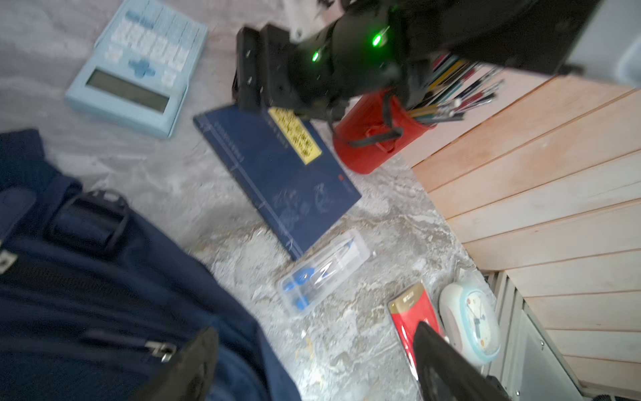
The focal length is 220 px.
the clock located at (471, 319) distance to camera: 318 mm
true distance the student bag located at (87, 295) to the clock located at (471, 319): 414 mm
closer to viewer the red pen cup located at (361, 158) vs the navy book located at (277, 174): the navy book
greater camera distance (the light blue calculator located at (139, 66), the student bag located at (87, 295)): the light blue calculator
